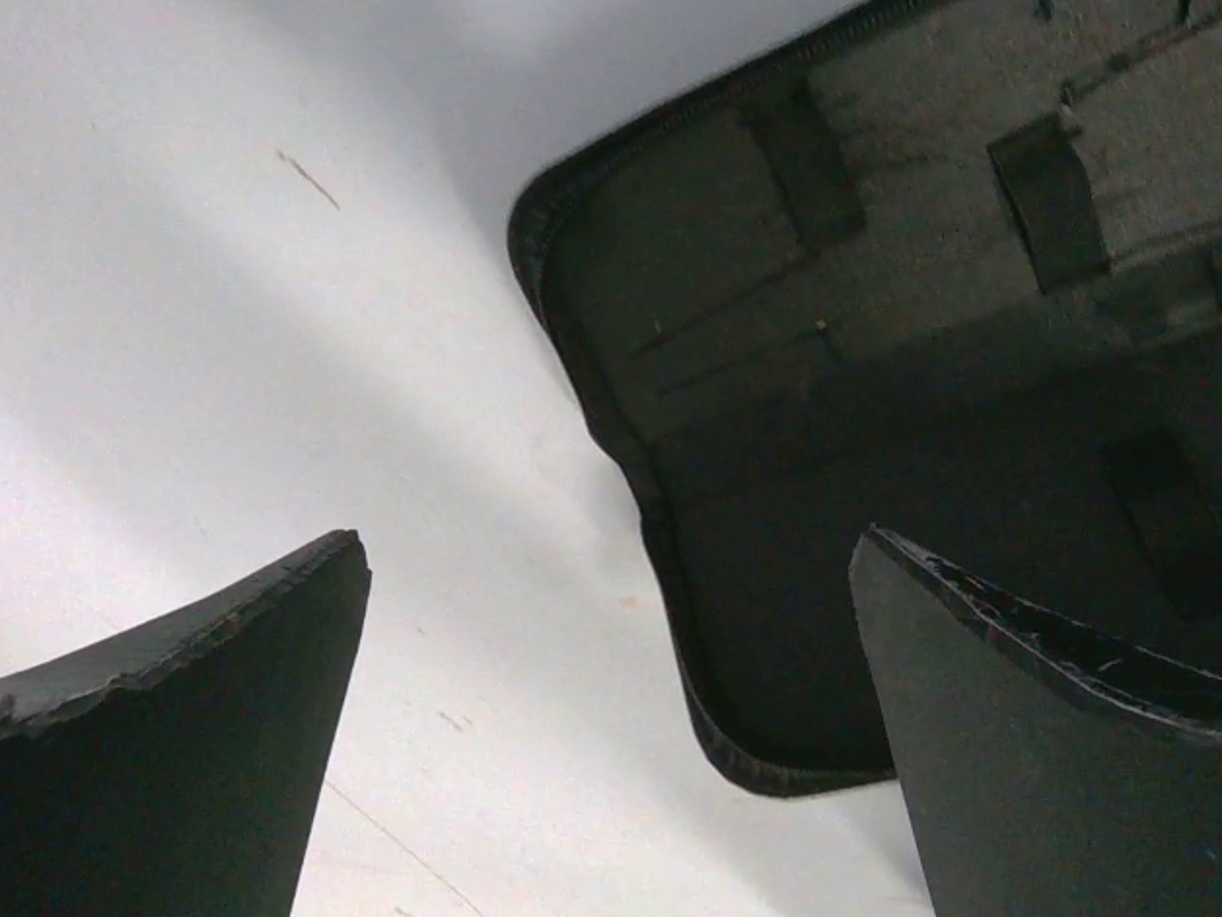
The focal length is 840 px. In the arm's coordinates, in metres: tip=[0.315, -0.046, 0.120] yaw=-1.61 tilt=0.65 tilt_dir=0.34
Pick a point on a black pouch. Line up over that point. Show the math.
Black pouch: at (973, 285)
Spot straight below the gripper: (705, 415)
Offset right in the image ≈ 0.068 m
Offset up in the image ≈ 0.040 m
Image right, in the arm's axes = (cos(yaw), sin(yaw)) = (cos(-1.61), sin(-1.61)) = (-0.039, -0.999)
Image up, in the arm's axes = (-sin(yaw), cos(yaw)) = (0.999, -0.039)
Move = offset right × image right + offset up × image up = 0.068 × (-0.039, -0.999) + 0.040 × (0.999, -0.039) = (0.037, -0.069) m
Goal = tip + move = (0.315, -0.046) + (0.037, -0.069) = (0.352, -0.115) m
Length of the move = √(0.037² + (-0.069)²) = 0.078 m
Lined up before the move (within 0.02 m)? 0.078 ≥ 0.02, so no
